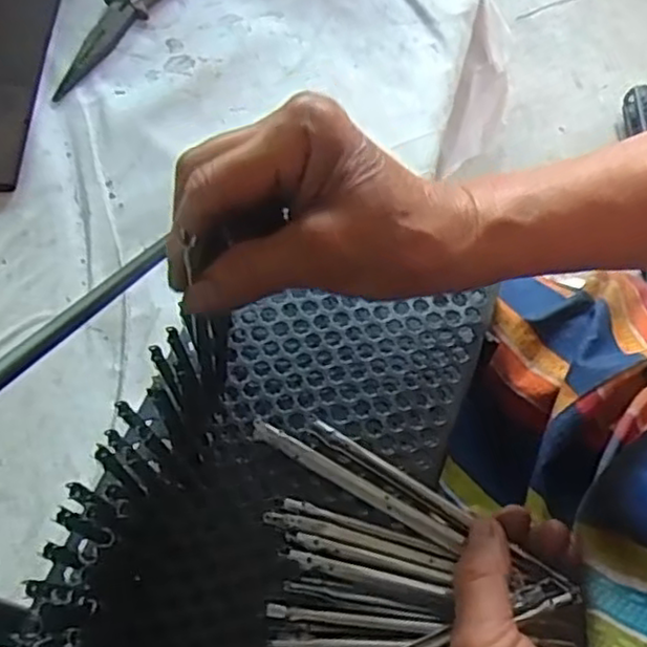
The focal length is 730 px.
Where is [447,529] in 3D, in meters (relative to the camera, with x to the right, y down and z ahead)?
(0.054, 0.090, 0.321)

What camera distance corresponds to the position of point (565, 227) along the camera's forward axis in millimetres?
283

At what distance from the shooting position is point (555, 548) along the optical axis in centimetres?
30.8

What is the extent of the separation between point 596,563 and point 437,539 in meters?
0.065

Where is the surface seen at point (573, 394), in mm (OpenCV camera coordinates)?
(146, 42, 425)

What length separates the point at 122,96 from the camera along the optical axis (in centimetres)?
53.3

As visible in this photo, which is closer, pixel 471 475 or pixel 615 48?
pixel 471 475

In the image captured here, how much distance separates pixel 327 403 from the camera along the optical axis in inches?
13.90

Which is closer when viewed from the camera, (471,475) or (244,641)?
(244,641)

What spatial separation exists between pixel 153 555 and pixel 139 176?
278 mm

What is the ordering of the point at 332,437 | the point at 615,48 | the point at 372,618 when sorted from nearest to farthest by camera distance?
1. the point at 372,618
2. the point at 332,437
3. the point at 615,48

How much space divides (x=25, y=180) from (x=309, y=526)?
0.323 meters

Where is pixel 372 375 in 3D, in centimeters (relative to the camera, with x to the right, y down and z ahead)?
(2.4, 2.6, 36.0)

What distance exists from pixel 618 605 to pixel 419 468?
0.325 feet

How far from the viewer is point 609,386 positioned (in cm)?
42.1

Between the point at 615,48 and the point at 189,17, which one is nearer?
the point at 189,17

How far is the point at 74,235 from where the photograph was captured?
0.483 meters

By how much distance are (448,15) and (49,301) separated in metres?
0.382

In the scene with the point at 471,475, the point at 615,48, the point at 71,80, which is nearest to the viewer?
the point at 471,475

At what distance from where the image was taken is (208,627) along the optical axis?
1.012 ft

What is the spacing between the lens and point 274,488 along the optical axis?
332mm

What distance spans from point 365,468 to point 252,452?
0.173 ft

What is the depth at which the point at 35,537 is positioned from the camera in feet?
1.315
